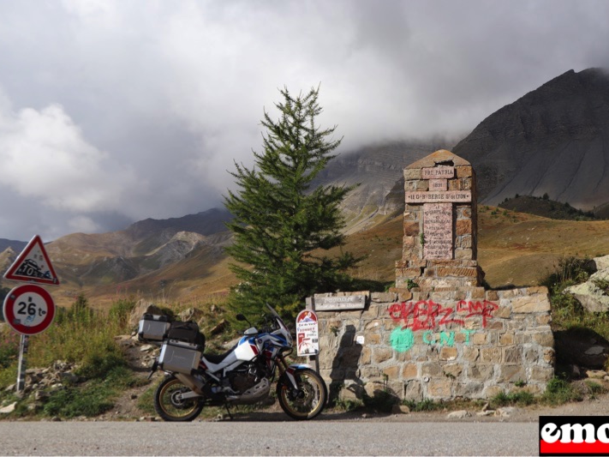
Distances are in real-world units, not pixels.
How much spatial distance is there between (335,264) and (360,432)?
28.1 ft

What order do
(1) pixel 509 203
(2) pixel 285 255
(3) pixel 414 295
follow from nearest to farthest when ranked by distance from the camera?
(3) pixel 414 295, (2) pixel 285 255, (1) pixel 509 203

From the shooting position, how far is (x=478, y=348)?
944 centimetres

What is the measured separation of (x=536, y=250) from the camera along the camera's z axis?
31.3m

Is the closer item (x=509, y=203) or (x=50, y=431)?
(x=50, y=431)

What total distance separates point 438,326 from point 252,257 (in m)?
5.70

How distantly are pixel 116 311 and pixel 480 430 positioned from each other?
11.2 m

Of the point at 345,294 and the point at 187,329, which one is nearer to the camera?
the point at 187,329

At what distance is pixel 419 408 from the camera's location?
9203mm

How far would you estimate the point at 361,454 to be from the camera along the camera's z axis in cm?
473

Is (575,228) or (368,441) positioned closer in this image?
(368,441)

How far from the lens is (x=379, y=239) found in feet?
144

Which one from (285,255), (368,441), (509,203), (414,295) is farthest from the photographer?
(509,203)

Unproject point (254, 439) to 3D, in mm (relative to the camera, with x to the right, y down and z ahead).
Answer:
(-471, 2002, 5551)

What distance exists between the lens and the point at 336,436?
5.80m

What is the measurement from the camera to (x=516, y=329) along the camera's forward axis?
9330 mm

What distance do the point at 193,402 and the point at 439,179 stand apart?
6.42 m

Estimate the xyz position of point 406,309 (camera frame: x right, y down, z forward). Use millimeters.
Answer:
(1724, 1361, 9815)

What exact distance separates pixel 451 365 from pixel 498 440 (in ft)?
12.9

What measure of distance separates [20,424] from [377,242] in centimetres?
3616

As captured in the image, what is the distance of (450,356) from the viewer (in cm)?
950

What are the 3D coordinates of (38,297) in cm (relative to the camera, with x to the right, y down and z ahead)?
(-355, 91, 786)

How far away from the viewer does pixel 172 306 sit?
57.3 feet
